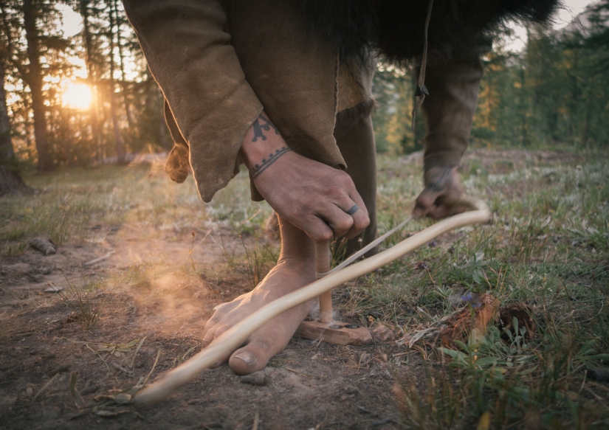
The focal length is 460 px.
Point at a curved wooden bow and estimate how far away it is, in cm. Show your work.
Location: (300, 297)
Opposite edges: (135, 397), (483, 203)
Size in pixels = sqrt((483 - 135)^2 + (397 - 203)^2) = 398 px
Physical size: about 58.0 cm
Distance from the camera = focal length * physical size / size in pixels = 460 * 58.0 / 398 = 67.0 cm
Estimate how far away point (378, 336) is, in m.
0.871
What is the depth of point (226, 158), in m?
0.779
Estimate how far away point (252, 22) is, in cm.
84.1
